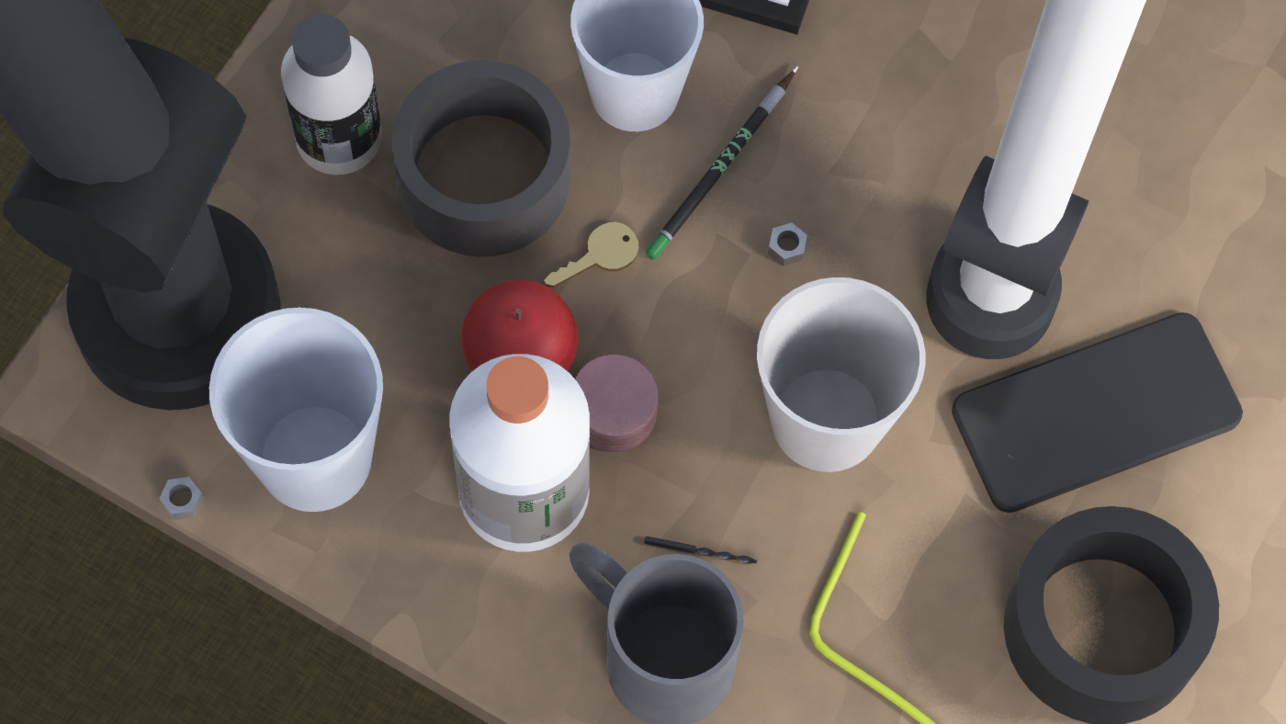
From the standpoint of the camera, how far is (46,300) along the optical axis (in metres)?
2.314

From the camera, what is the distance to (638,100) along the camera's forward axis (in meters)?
1.565

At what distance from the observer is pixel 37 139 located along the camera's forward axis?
1.308m

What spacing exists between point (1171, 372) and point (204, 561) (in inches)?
36.71

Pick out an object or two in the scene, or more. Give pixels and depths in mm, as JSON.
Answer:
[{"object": "cylinder", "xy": [618, 401], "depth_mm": 1530}, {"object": "bottle", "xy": [521, 451], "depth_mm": 1414}]

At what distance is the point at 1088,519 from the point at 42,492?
1036 millimetres

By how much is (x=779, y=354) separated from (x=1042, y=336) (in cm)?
15.5

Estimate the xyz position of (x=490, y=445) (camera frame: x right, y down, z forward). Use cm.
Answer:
(-7.5, 4.1, 141.6)

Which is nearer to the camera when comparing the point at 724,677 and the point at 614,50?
the point at 724,677

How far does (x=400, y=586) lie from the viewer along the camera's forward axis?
1520mm

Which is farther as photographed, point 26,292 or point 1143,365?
point 26,292

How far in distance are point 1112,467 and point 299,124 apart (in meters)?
0.472

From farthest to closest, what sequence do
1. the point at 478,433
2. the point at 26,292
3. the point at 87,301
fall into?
the point at 26,292 → the point at 87,301 → the point at 478,433

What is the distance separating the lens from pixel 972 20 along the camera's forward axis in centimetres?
164.5

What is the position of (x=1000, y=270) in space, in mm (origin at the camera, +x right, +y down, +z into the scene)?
(182, -47, 1477)

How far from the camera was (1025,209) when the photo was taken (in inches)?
56.09

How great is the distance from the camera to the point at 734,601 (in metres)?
1.431

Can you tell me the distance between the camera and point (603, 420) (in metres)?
1.526
